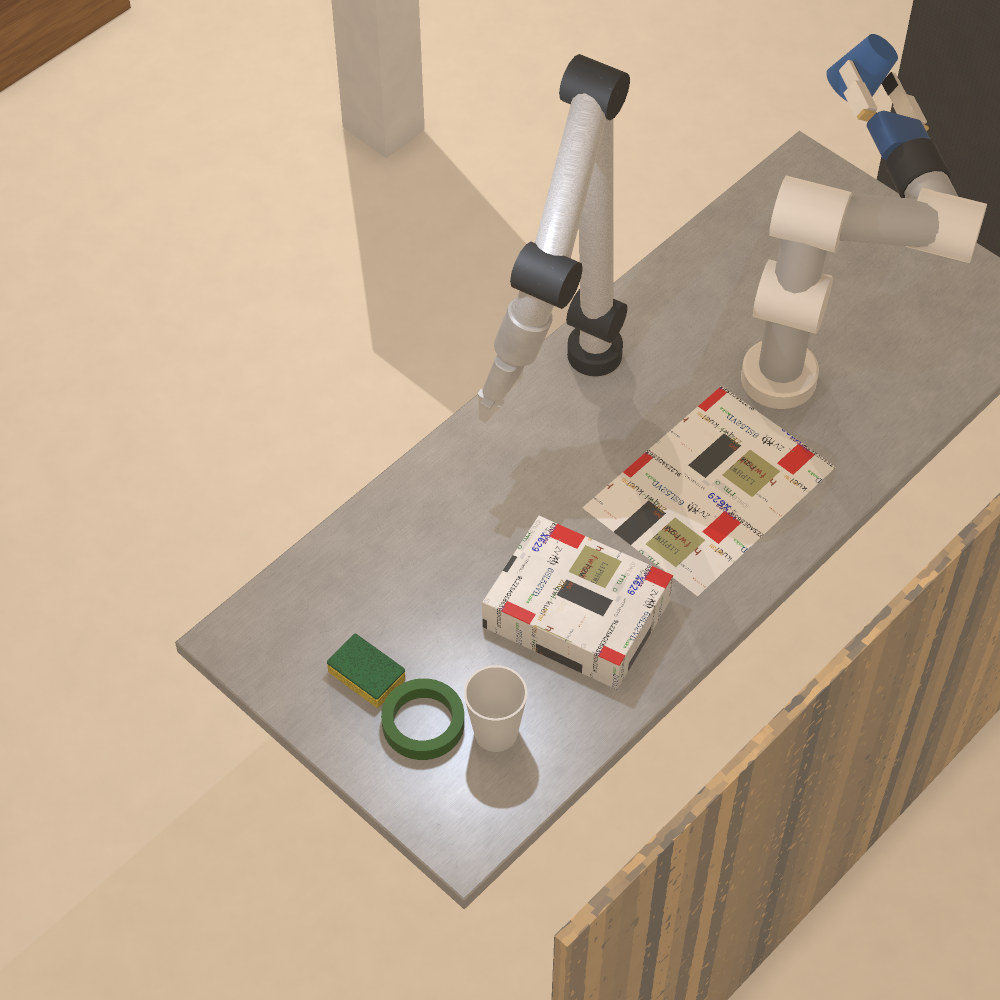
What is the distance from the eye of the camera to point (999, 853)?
336.5 cm

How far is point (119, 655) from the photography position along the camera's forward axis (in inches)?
141.05

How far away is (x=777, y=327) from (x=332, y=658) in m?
0.764

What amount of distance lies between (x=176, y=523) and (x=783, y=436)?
4.126 ft

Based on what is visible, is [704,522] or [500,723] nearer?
[500,723]

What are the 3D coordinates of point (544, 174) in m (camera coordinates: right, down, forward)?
(0.090, -0.658, 4.232)

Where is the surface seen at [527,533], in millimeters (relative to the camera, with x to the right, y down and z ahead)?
(37, 45, 2792)

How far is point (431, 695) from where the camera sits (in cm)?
271.2

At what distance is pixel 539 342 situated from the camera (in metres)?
2.589

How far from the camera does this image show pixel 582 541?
2784mm

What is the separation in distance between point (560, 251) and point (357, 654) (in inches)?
23.72

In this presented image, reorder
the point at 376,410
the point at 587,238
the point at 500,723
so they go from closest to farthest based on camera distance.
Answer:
the point at 500,723, the point at 587,238, the point at 376,410

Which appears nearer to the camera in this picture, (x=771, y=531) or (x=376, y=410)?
(x=771, y=531)

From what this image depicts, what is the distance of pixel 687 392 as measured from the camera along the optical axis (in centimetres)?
300.9

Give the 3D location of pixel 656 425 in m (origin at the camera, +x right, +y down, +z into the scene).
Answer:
(0.222, -0.106, 2.975)

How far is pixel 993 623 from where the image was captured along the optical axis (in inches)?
120.71

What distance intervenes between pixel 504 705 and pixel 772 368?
2.126 ft

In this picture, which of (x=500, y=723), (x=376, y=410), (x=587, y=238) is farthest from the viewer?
(x=376, y=410)

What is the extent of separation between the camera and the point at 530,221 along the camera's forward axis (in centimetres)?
415.8

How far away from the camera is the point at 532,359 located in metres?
2.616

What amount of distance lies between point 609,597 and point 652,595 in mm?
56

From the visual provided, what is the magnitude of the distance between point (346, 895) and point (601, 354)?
0.977 m

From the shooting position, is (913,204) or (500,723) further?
(913,204)
